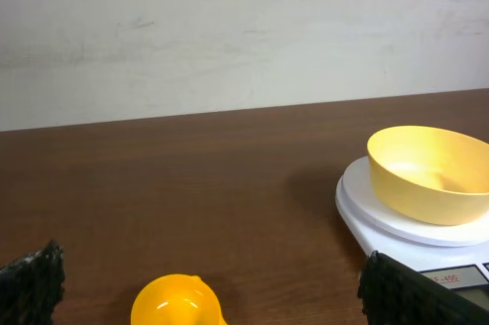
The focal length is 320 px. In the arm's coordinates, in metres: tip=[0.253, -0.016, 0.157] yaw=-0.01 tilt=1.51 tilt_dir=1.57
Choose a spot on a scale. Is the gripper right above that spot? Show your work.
Scale: pixel (473, 256)
Where the gripper would land: below the picture
Gap right in the picture ≈ 0.209 m
Gap up in the picture ≈ 0.128 m
Picture right, in the arm's axes = (cos(yaw), sin(yaw)) = (cos(-0.01), sin(-0.01)) = (1.000, -0.010)
Picture up, in the arm's axes = (-sin(yaw), cos(yaw)) = (0.010, 1.000)
Move = gap right · picture right + gap up · picture up = 0.209 · (1.000, -0.010) + 0.128 · (0.010, 1.000) = (0.210, 0.126) m
New position = tip + move = (0.253, -0.016) + (0.210, 0.126) = (0.463, 0.110) m
Distance to move = √(0.210² + 0.126²) = 0.245 m
Lined up (within 0.02 m)? 0.245 ≥ 0.02, so no
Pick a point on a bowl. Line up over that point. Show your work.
Bowl: pixel (442, 176)
Where the gripper would land: below the picture
Gap right in the picture ≈ 0.229 m
Gap up in the picture ≈ 0.215 m
Picture right, in the arm's axes = (cos(yaw), sin(yaw)) = (cos(-0.01), sin(-0.01)) = (1.000, -0.010)
Picture up, in the arm's axes = (-sin(yaw), cos(yaw)) = (0.010, 1.000)
Move = gap right · picture right + gap up · picture up = 0.229 · (1.000, -0.010) + 0.215 · (0.010, 1.000) = (0.231, 0.213) m
New position = tip + move = (0.253, -0.016) + (0.231, 0.213) = (0.484, 0.197) m
Distance to move = √(0.231² + 0.213²) = 0.314 m
Lined up before moving (within 0.02 m)? 0.314 ≥ 0.02, so no
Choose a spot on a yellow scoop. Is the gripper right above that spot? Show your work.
Yellow scoop: pixel (176, 303)
Where the gripper would land: below the picture
Gap right in the picture ≈ -0.042 m
Gap up in the picture ≈ 0.094 m
Picture right, in the arm's axes = (cos(yaw), sin(yaw)) = (cos(-0.01), sin(-0.01)) = (1.000, -0.010)
Picture up, in the arm's axes = (-sin(yaw), cos(yaw)) = (0.010, 1.000)
Move = gap right · picture right + gap up · picture up = -0.042 · (1.000, -0.010) + 0.094 · (0.010, 1.000) = (-0.041, 0.094) m
New position = tip + move = (0.253, -0.016) + (-0.041, 0.094) = (0.212, 0.078) m
Distance to move = √((-0.041)² + 0.094²) = 0.103 m
Lined up (within 0.02 m)? 0.103 ≥ 0.02, so no
